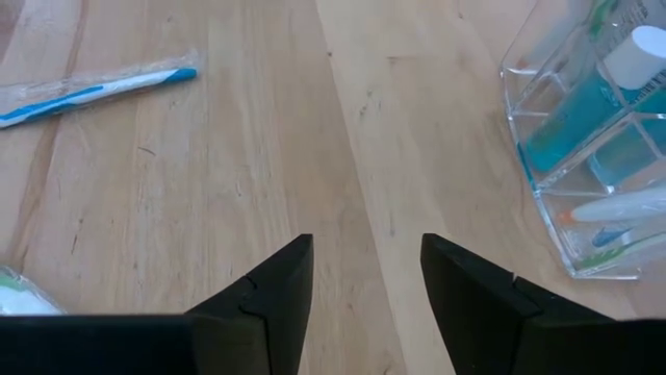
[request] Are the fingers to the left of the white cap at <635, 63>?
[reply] Yes
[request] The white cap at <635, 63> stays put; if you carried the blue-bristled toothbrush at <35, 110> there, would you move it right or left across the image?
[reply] Right
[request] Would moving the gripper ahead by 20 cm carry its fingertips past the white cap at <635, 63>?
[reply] Yes
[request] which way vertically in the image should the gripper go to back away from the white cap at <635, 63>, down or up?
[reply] Down
